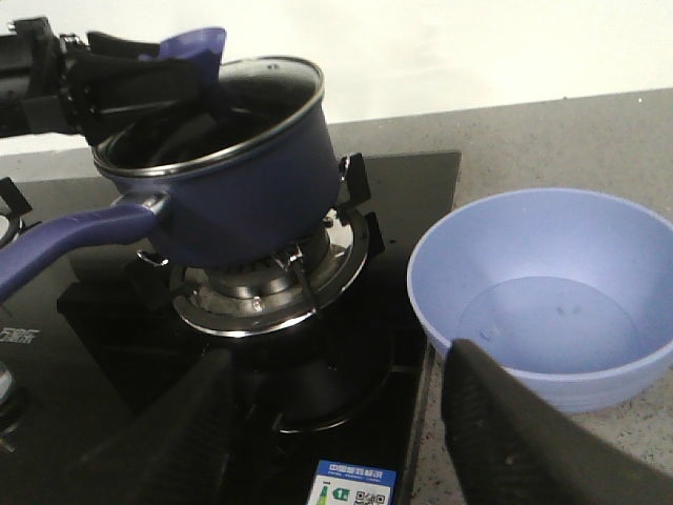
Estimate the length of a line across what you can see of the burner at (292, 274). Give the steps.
Physical span ~ 16.2 cm
Edge pixels: (181, 316), (367, 246)
Span in the image = sqrt((367 - 181)**2 + (316 - 246)**2) = 199 px
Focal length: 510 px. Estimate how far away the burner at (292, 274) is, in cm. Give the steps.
Depth = focal length * physical span / span in the image = 510 * 16.2 / 199 = 41.5 cm
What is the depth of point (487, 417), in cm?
8.9
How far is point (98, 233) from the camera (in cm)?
28.2
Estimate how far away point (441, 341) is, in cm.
25.8
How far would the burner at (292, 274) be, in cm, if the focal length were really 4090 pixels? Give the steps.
Depth = focal length * physical span / span in the image = 4090 * 16.2 / 199 = 333.0 cm
